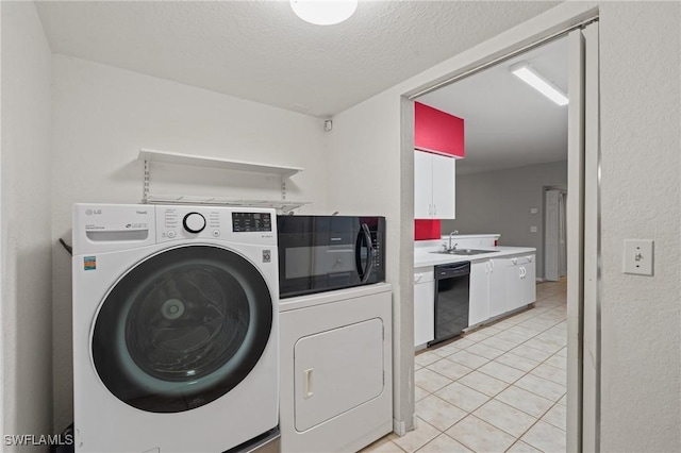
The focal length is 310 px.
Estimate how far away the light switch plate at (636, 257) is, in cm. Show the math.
Endpoints: (638, 239), (638, 275)
Actual size ≈ 11.9 cm
Size in pixels = 275 - 239 = 36 px
Depth = focal length × actual size / size in pixels = 310 × 11.9 / 36 = 102.5 cm
